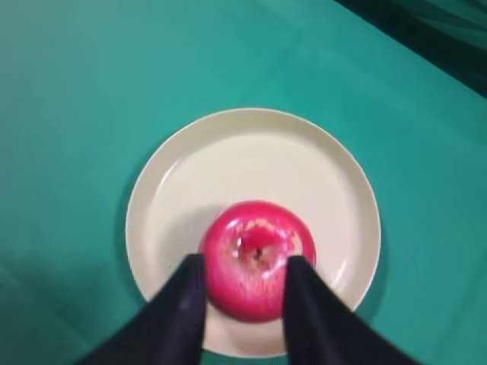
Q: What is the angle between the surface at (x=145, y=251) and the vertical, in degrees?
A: 51 deg
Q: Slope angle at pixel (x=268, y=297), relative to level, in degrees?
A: 15 deg
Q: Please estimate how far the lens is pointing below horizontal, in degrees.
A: 75 deg
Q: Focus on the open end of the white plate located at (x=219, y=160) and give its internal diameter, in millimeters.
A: 174 millimeters
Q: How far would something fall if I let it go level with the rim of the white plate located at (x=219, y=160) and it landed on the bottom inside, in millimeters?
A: 15 millimeters
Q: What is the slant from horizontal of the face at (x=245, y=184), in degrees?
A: 1 deg
